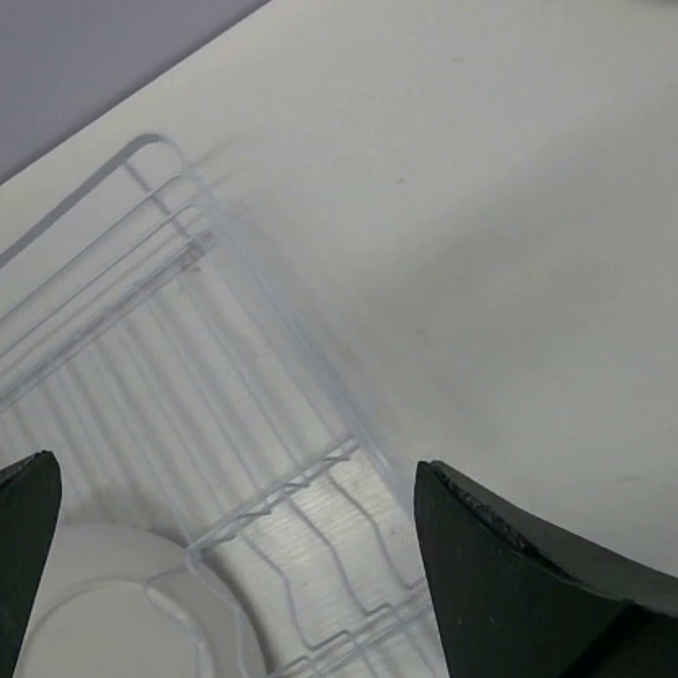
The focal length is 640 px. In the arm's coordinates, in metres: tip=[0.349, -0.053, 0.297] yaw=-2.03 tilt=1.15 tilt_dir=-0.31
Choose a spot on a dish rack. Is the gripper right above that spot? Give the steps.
Dish rack: pixel (126, 343)
Going straight down, the gripper lands at: (394, 523)
Error right in the picture ≈ -0.202 m
Error up in the picture ≈ 0.139 m
Picture right, in the arm's axes = (cos(yaw), sin(yaw)) = (cos(-2.03), sin(-2.03)) = (-0.443, -0.896)
Picture up, in the arm's axes = (-sin(yaw), cos(yaw)) = (0.896, -0.443)
Move = error right × picture right + error up × picture up = -0.202 × (-0.443, -0.896) + 0.139 × (0.896, -0.443) = (0.214, 0.119) m
Target = tip + move = (0.349, -0.053) + (0.214, 0.119) = (0.563, 0.066) m
Distance to move = √(0.214² + 0.119²) = 0.245 m
Lined up (within 0.02 m)? 0.245 ≥ 0.02, so no
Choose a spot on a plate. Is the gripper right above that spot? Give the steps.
Plate: pixel (140, 669)
Going straight down, the gripper lands at: (394, 523)
Error right in the picture ≈ -0.120 m
Error up in the picture ≈ -0.080 m
Picture right, in the arm's axes = (cos(yaw), sin(yaw)) = (cos(-2.03), sin(-2.03)) = (-0.443, -0.896)
Picture up, in the arm's axes = (-sin(yaw), cos(yaw)) = (0.896, -0.443)
Move = error right × picture right + error up × picture up = -0.120 × (-0.443, -0.896) + (-0.080) × (0.896, -0.443) = (-0.019, 0.143) m
Target = tip + move = (0.349, -0.053) + (-0.019, 0.143) = (0.330, 0.090) m
Distance to move = √((-0.019)² + 0.143²) = 0.144 m
Lined up (within 0.02 m)? 0.144 ≥ 0.02, so no
